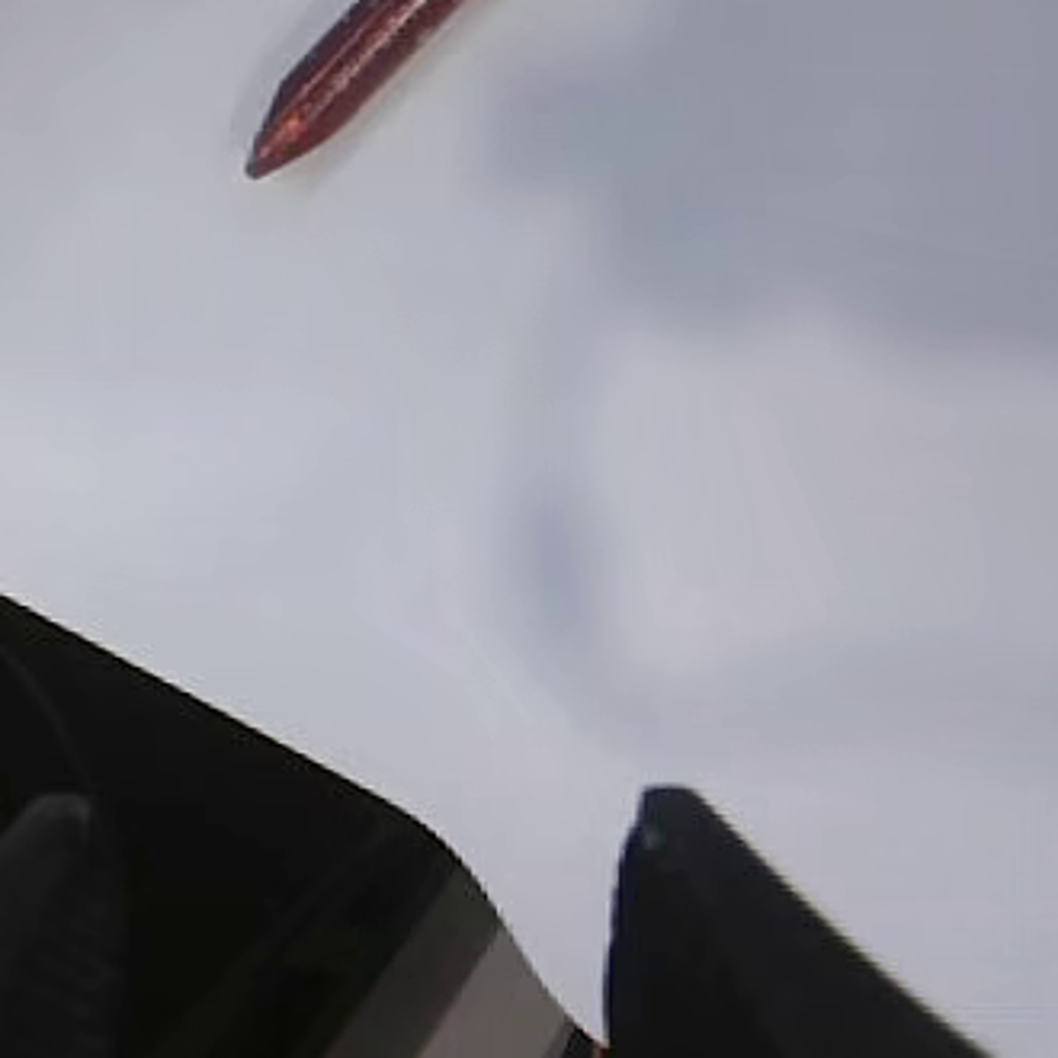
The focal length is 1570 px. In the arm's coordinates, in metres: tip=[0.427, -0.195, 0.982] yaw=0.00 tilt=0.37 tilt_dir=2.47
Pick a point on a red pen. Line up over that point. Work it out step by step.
Red pen: at (306, 110)
Spot straight below the gripper: (620, 450)
Error right in the image: about -0.061 m
Error up in the image: about 0.064 m
Image right, in the arm's axes = (cos(yaw), sin(yaw)) = (cos(0.00), sin(0.00)) = (1.000, 0.000)
Image up, in the arm's axes = (-sin(yaw), cos(yaw)) = (0.000, 1.000)
Move = error right * image right + error up * image up = -0.061 * (1.000, 0.000) + 0.064 * (0.000, 1.000) = (-0.061, 0.064) m
Target = tip + move = (0.427, -0.195) + (-0.061, 0.064) = (0.366, -0.131) m
Length of the move = sqrt((-0.061)^2 + 0.064^2) = 0.088 m
Lined up before the move (within 0.02 m)? 0.088 >= 0.02, so no
